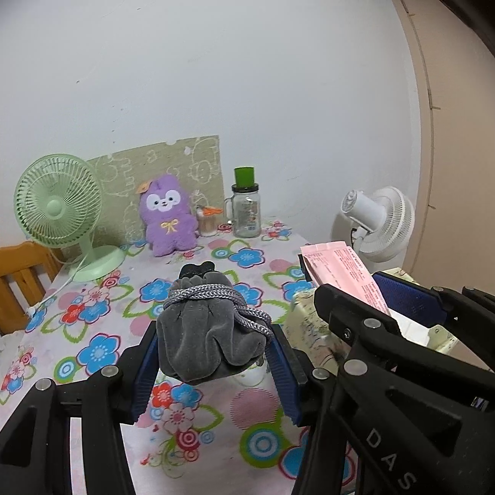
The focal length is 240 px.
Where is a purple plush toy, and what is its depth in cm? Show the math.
Position in the image: (165, 212)
Opposite edges: (143, 221), (189, 208)
Size in pixels = sqrt((189 - 143)^2 + (221 - 208)^2) = 48 px
Actual size ≈ 12.8 cm
Distance from the camera = focal length * actual size / size in pixels = 240 * 12.8 / 48 = 64.0 cm
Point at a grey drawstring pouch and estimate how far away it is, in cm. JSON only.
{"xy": [203, 344], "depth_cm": 9.8}
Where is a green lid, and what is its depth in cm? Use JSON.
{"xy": [245, 174], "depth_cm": 56.2}
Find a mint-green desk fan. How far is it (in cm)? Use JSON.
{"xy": [57, 196], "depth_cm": 39.0}
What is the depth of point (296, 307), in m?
0.250
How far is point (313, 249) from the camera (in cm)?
13.3
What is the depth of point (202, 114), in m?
0.579
